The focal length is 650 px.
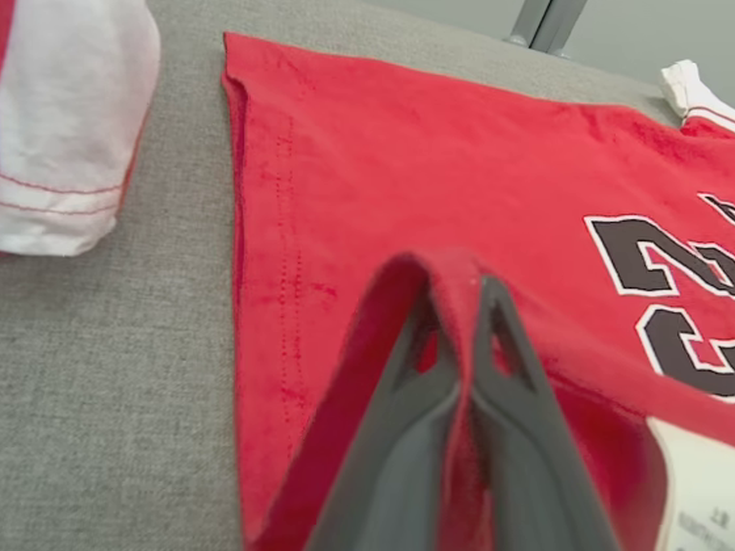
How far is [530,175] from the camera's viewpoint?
0.282 m

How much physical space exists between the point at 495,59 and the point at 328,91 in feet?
0.489

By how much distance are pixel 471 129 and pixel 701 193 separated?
129 mm

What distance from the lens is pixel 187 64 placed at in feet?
0.921

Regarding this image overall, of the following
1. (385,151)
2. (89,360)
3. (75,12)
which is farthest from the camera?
(385,151)

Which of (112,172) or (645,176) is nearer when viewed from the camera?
(112,172)

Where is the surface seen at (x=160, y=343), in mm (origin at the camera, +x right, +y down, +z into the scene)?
(-56, 19, 184)

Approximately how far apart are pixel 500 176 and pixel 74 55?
0.576ft

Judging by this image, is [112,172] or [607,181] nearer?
[112,172]

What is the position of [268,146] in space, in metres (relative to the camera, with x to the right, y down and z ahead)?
(-0.036, -0.048, 0.242)

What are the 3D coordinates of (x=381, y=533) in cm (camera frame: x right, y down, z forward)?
(0.1, 2.5, 6.2)

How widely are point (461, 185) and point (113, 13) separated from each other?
0.151m

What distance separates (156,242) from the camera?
207mm

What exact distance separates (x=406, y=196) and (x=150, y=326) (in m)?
0.111

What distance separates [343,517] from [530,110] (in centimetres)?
28.9

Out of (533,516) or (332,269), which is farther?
(332,269)

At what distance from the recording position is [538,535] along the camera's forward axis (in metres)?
0.063

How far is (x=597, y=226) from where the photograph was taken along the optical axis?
266 mm

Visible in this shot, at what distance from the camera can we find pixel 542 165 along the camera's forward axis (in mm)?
289

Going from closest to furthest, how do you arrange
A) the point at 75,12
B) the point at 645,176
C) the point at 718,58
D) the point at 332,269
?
the point at 75,12 → the point at 332,269 → the point at 645,176 → the point at 718,58

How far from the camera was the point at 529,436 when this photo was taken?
7.2 cm

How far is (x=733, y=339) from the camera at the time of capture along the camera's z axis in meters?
0.237

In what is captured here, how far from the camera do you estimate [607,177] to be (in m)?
0.298
